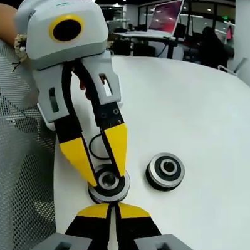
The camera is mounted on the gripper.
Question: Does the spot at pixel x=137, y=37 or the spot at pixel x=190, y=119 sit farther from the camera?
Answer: spot at pixel x=137, y=37

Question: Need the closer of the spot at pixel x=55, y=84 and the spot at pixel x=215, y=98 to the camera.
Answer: spot at pixel x=55, y=84

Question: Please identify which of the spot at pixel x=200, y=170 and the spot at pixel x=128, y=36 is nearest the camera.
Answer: spot at pixel x=200, y=170

